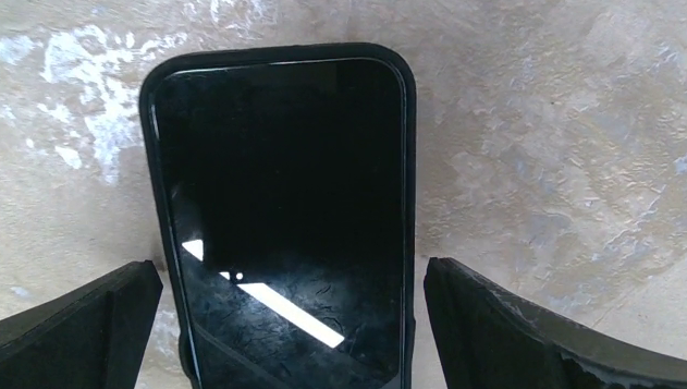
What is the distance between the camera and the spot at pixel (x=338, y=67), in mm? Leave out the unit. 128
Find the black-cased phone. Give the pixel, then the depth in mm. (x=284, y=196), 138 millimetres
